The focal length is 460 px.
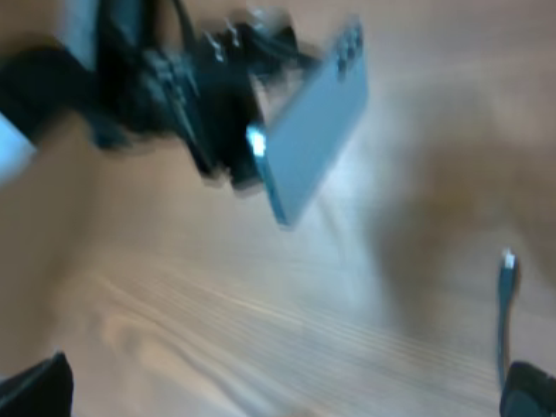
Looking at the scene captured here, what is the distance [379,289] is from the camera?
1.460ft

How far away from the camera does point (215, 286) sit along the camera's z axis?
0.609m

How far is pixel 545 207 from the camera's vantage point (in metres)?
0.364

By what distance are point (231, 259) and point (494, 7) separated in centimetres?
40.7

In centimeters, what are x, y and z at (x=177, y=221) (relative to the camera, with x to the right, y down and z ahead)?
(-15.2, 2.0, 70.1)

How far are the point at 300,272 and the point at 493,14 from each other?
32.5 cm

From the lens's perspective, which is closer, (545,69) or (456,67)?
(545,69)

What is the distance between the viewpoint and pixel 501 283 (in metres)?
0.371

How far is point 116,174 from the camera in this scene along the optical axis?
864 millimetres

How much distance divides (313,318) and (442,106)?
0.835 feet

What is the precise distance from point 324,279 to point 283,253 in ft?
0.227

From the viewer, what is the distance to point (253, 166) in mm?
340

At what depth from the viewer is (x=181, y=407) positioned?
0.600 meters

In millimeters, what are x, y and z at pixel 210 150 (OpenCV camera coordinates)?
(-48, -41, 328)

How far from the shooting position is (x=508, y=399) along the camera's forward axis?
9.2 cm

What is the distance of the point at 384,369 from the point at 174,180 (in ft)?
1.476

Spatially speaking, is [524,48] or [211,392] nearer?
[524,48]

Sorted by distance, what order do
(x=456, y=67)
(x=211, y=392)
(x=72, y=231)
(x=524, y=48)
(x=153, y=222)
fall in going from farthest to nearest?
(x=72, y=231)
(x=153, y=222)
(x=211, y=392)
(x=456, y=67)
(x=524, y=48)

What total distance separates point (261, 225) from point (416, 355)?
0.250 metres

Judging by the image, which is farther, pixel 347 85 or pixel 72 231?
pixel 72 231

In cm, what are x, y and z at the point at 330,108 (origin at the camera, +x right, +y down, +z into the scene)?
(3.5, -6.7, 30.5)

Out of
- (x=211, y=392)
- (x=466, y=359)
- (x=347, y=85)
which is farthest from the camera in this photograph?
(x=211, y=392)

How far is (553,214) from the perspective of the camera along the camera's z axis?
0.358 metres
